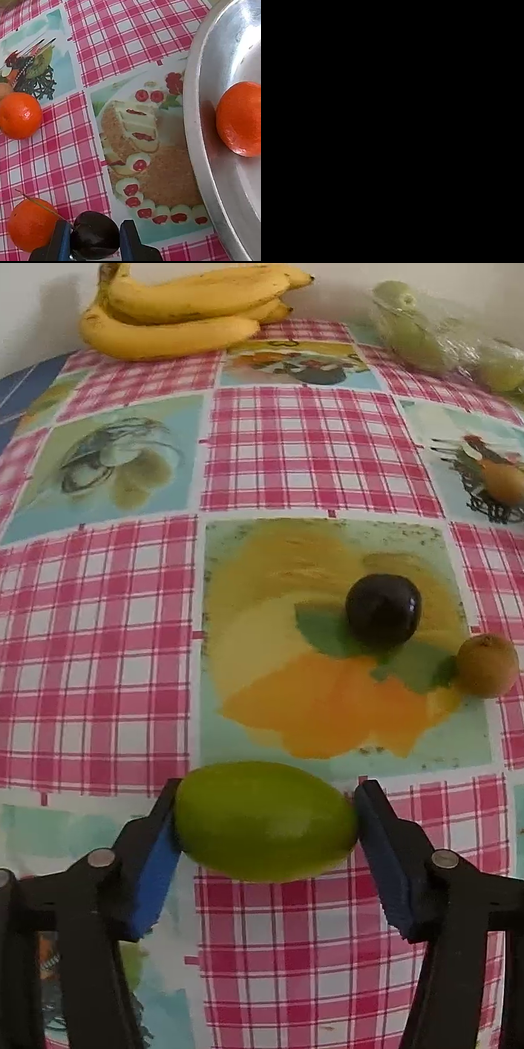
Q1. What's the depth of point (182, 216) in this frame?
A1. 137 mm.

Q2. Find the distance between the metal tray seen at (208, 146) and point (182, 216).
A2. 47 mm.

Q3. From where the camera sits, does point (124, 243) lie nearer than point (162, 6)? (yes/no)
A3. Yes.

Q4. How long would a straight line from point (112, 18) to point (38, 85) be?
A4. 91 mm.

